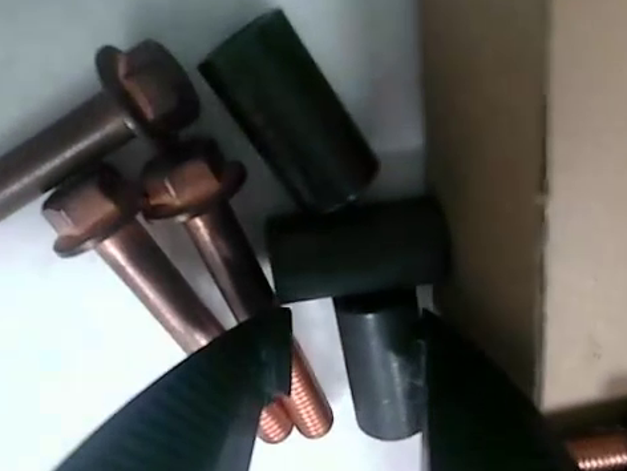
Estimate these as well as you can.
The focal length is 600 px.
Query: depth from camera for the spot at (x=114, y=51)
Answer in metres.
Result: 0.107 m
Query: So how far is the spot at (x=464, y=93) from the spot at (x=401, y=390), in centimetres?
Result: 6.4 cm
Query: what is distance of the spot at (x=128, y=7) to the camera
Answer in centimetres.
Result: 11.4 cm
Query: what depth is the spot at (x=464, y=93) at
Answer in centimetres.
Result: 10.5 cm
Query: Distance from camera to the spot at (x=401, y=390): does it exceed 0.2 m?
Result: No
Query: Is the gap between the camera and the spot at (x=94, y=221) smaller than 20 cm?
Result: Yes
